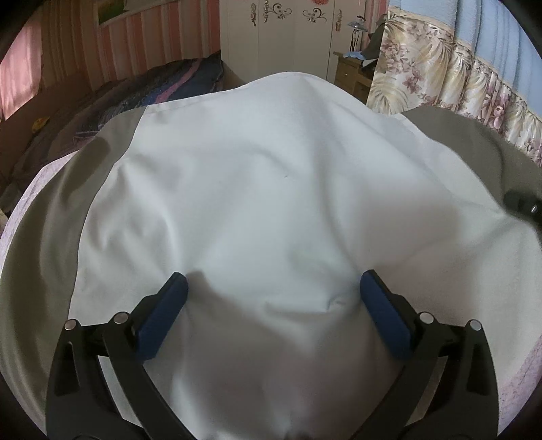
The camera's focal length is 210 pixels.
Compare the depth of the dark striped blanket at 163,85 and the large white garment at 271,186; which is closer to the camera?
large white garment

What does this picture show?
A gripper with two blue-tipped fingers is up against a large piece of white and grey fabric in a room with curtains and a pale cabinet in the background.

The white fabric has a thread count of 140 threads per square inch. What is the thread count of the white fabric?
The white fabric has a thread count of 140 threads per square inch.

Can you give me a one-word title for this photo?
Fabric

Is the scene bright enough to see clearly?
Yes, it's well lit

